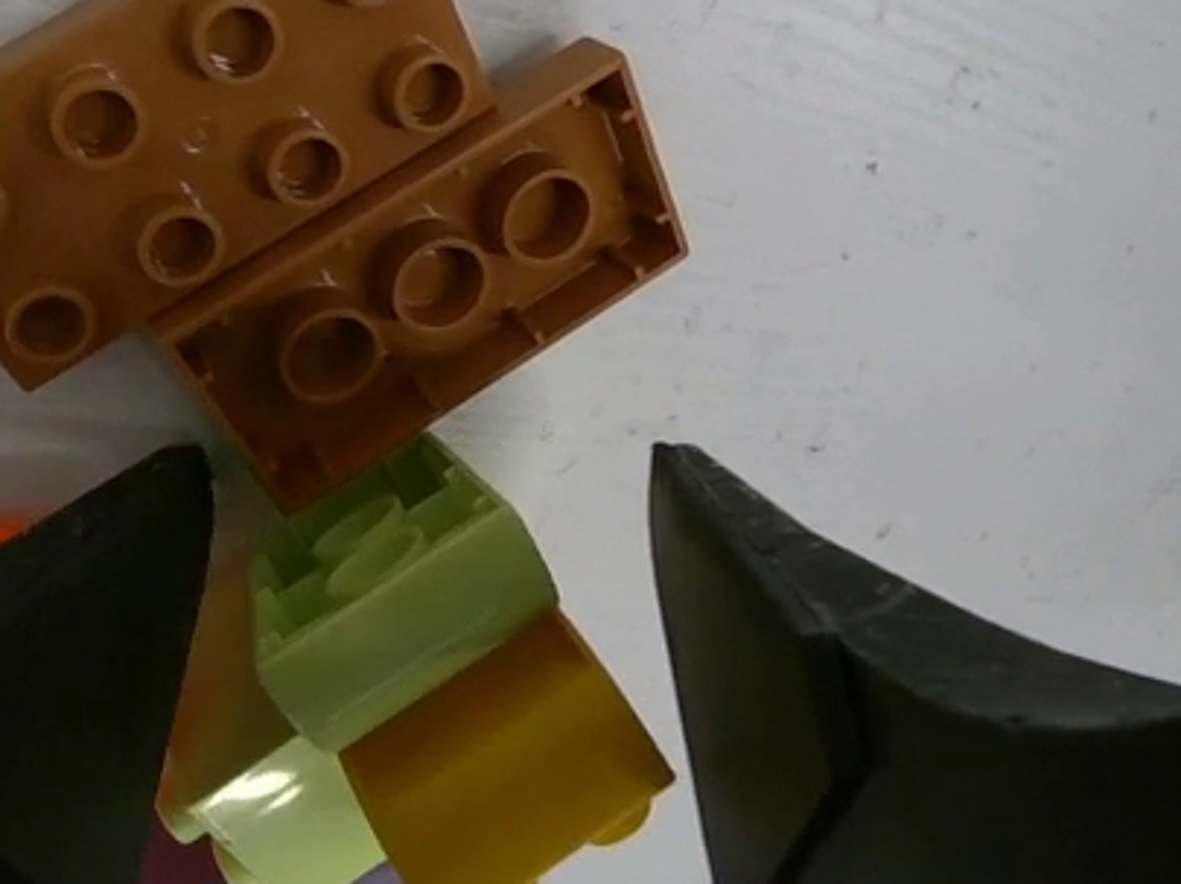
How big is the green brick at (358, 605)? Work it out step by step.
Physical size ≈ 3.2 cm
Edges: (260, 672), (508, 506)
Size in the image = √((508 − 260)² + (672 − 506)²) = 298 px
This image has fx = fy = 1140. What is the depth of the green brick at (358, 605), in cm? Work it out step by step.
Distance from the camera = focal length × physical size ÷ size in the image = 1140 × 3.2 ÷ 298 = 12.2 cm
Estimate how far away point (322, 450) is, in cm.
14.4
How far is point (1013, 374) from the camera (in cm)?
21.9
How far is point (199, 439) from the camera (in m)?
0.15
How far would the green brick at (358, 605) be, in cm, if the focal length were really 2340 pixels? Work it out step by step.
Distance from the camera = focal length × physical size ÷ size in the image = 2340 × 3.2 ÷ 298 = 25.1 cm
